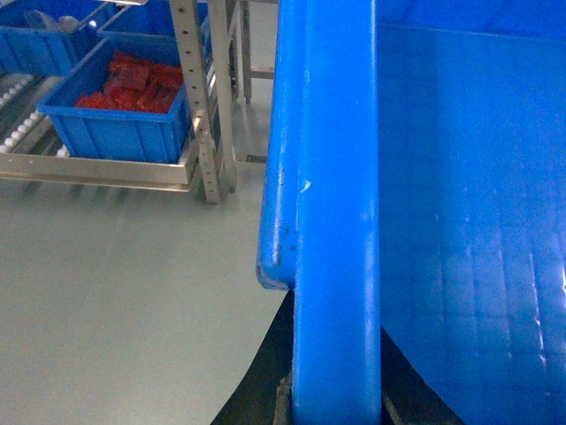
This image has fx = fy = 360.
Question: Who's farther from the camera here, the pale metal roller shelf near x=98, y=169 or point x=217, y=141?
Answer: Point x=217, y=141

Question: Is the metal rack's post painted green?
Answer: No, it's bare, pale metal.

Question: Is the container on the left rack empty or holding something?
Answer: Holding something

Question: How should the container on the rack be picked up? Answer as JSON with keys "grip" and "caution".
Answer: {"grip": "hold the rim or walls on opposite sides", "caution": "keep it level so the contents don't spill"}

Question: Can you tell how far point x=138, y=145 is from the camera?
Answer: 103.3 cm

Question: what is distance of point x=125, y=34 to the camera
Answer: 123.3 cm

